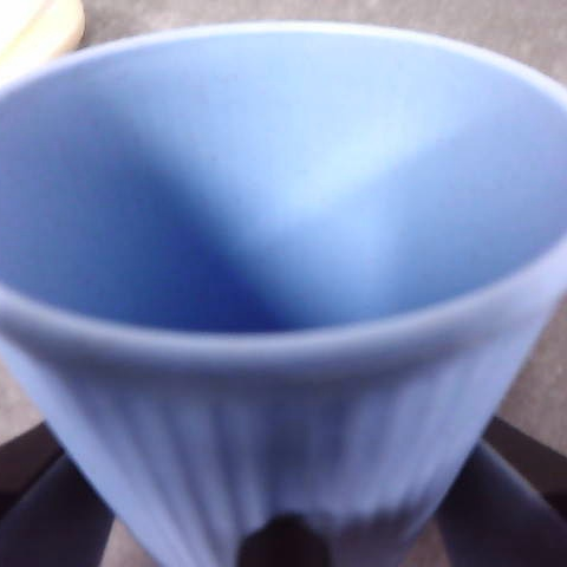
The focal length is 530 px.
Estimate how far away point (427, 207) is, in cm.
9.3
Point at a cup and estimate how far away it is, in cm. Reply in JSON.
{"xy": [267, 259], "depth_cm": 11.6}
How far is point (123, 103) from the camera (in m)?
0.09
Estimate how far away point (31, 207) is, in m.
0.08
